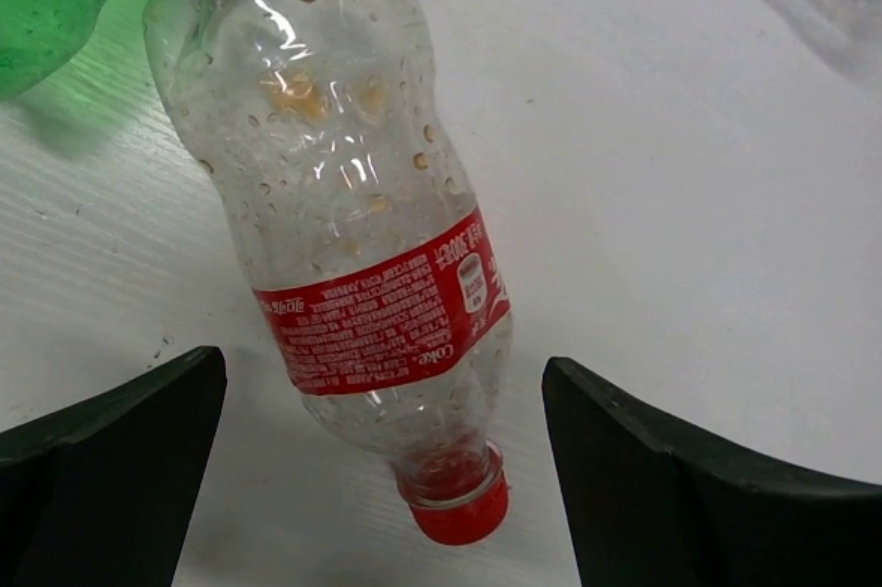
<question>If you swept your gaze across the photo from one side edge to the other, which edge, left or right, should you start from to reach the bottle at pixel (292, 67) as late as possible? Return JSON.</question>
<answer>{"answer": "right"}</answer>
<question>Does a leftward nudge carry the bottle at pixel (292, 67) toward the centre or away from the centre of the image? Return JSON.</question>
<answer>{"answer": "away from the centre"}</answer>
